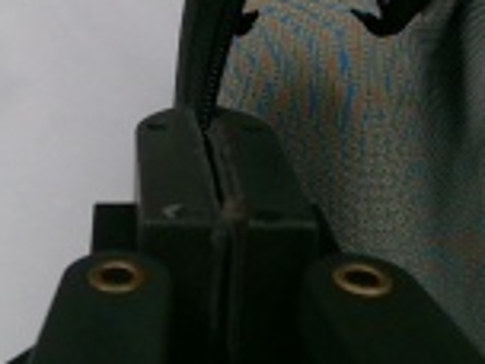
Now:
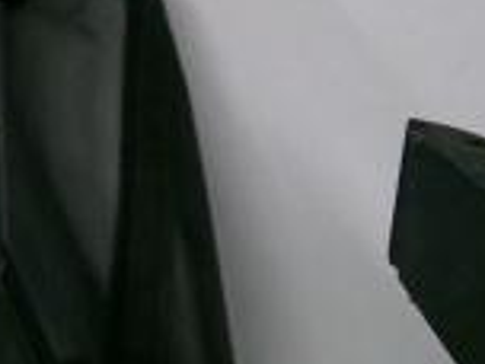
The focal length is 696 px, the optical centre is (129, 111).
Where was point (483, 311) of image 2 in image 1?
on the gripper
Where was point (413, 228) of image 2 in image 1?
on the gripper
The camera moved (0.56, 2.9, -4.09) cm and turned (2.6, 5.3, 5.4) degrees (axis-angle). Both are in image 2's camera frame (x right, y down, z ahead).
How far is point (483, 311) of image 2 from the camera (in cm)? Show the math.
In image 1: it moves with the camera, so can't triangulate
Depth: about 8.0 cm
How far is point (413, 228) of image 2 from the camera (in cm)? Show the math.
In image 1: it moves with the camera, so can't triangulate
Depth: about 9.5 cm
